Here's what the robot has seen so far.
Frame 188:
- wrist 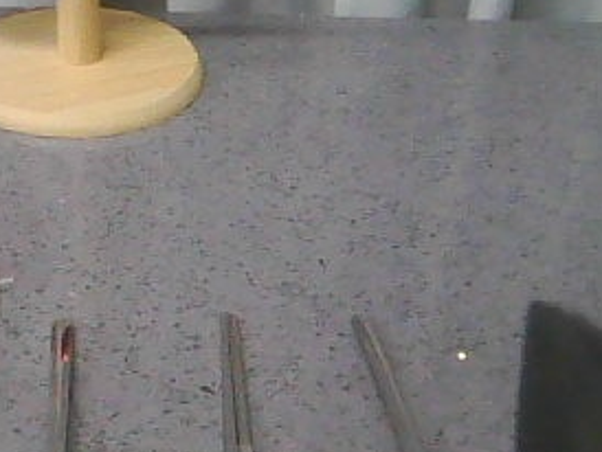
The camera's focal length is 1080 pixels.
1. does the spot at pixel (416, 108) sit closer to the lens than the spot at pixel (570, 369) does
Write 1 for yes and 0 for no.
0
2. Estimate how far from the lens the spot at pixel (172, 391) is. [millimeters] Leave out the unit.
424
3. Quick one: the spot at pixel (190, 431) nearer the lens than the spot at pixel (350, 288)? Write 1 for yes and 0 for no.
1
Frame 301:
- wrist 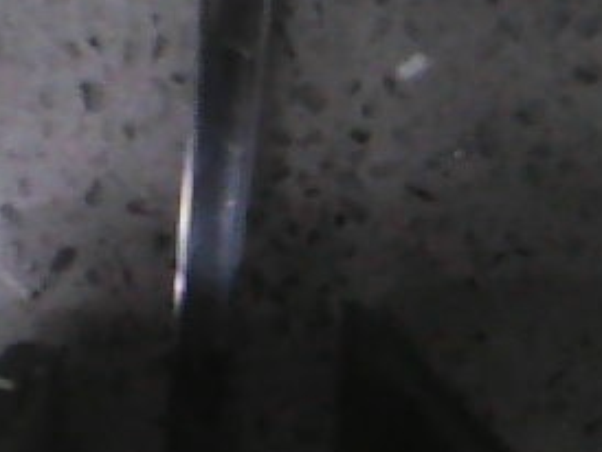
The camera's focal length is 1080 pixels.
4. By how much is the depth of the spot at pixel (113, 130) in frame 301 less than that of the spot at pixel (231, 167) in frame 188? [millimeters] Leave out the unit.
438
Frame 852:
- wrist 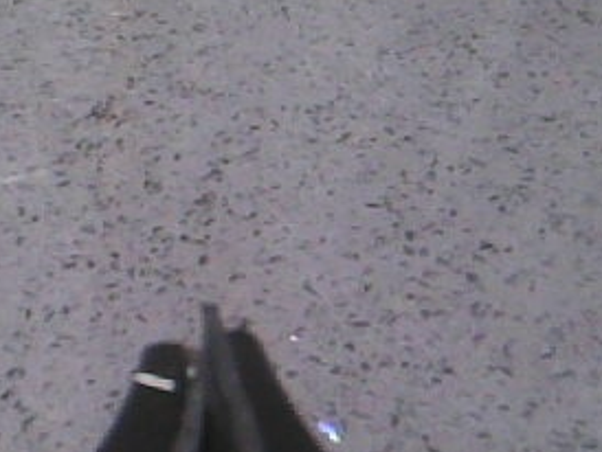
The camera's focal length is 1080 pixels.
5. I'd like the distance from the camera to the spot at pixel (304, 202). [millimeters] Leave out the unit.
222
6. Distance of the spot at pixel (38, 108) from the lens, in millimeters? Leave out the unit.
232
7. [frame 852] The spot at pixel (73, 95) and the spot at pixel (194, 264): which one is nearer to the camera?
spot at pixel (194, 264)
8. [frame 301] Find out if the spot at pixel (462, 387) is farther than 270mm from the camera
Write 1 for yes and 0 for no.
0
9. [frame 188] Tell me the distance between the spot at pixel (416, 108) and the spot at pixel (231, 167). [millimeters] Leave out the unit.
126
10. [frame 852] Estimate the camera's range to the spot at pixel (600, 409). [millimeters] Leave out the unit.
191
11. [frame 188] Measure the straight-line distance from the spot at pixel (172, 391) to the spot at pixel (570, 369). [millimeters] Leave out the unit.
329
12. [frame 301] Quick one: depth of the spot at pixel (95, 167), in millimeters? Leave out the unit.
121
